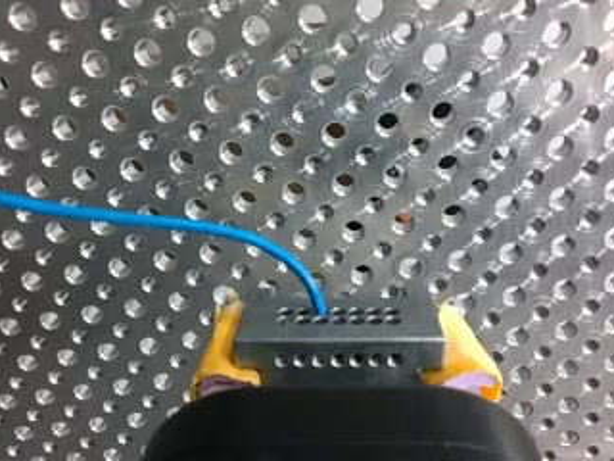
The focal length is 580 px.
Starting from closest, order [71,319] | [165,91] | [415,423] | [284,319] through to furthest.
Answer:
[415,423] < [284,319] < [165,91] < [71,319]

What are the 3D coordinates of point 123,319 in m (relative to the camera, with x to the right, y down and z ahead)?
(-0.081, 0.040, 0.259)

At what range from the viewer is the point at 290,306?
120 millimetres

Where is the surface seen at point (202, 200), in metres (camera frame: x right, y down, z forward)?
(-0.042, -0.012, 0.232)

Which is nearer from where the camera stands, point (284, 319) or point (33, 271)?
point (284, 319)

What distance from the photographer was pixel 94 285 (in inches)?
9.94

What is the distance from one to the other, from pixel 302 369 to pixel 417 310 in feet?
0.087

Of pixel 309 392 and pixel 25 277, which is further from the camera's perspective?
pixel 25 277

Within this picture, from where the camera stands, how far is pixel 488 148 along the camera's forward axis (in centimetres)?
21.3

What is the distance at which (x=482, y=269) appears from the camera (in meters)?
0.233

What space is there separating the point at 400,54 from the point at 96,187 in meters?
0.128

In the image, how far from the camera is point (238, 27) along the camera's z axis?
0.671 feet

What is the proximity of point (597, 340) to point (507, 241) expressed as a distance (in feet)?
0.208

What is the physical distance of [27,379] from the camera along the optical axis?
0.908 feet

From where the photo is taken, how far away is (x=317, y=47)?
205 millimetres

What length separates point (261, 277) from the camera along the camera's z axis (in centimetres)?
24.4

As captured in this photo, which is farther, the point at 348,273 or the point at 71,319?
the point at 71,319

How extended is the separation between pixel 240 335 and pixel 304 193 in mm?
121

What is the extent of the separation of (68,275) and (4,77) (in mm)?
83

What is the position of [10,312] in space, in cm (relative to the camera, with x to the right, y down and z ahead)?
(-13.1, 3.6, 26.2)

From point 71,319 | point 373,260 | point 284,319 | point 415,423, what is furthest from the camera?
point 71,319

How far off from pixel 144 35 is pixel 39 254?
0.106 m

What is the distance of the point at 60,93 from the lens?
22.0 centimetres
